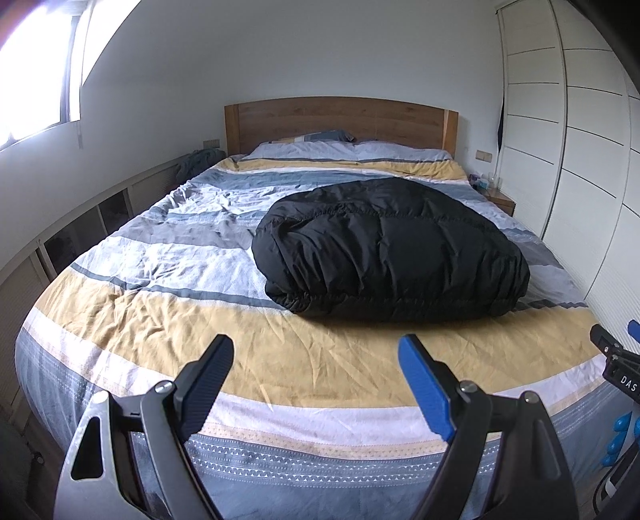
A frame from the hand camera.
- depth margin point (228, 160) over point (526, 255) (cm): 89.6
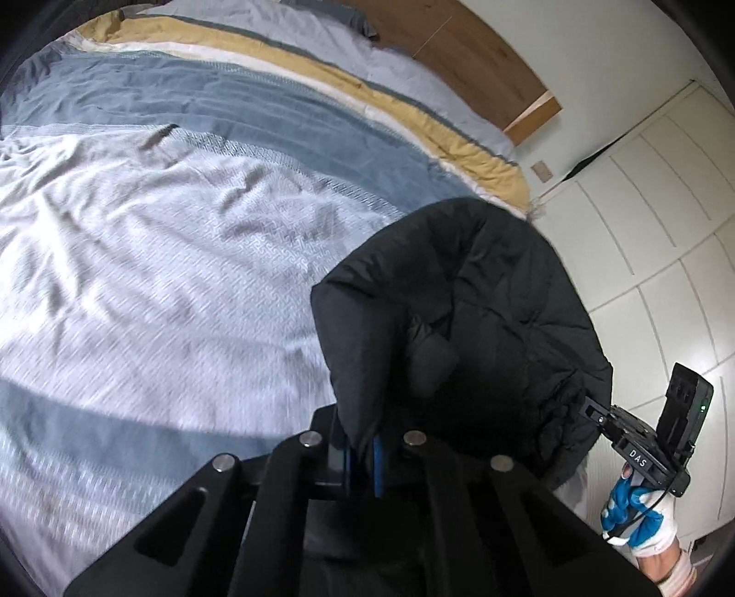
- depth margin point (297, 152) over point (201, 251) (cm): 12.2
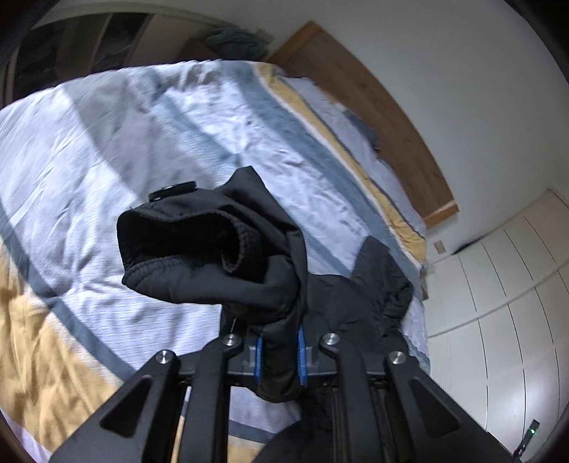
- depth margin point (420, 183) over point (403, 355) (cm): 133.8
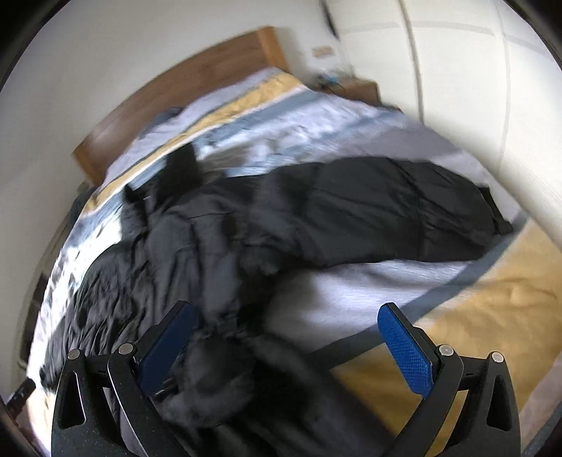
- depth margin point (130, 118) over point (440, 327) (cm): 95.1
